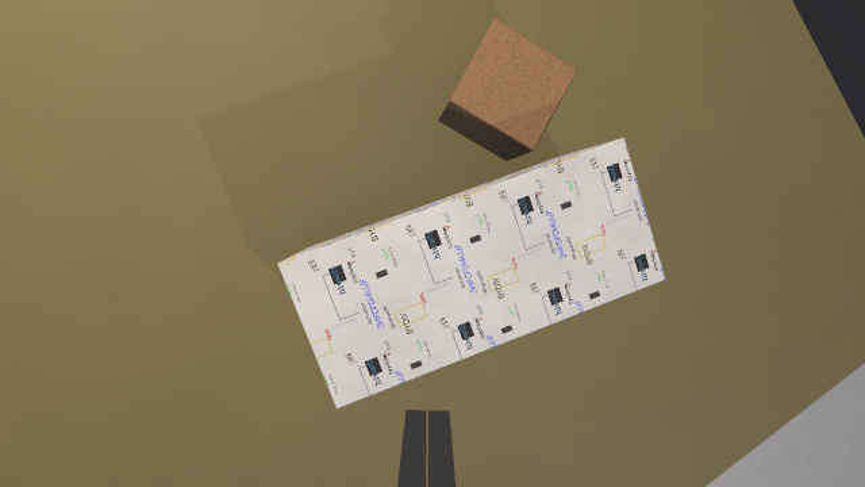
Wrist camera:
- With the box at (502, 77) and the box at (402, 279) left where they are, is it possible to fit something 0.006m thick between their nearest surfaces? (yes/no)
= Yes
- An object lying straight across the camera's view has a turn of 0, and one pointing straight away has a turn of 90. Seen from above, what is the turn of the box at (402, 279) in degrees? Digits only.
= 20
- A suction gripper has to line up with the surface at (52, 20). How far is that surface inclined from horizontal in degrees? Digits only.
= 0
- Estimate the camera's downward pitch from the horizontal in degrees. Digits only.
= 82
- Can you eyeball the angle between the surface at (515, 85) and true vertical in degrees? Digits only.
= 90
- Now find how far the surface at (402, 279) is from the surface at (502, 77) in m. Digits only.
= 0.153
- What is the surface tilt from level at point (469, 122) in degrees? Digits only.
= 90
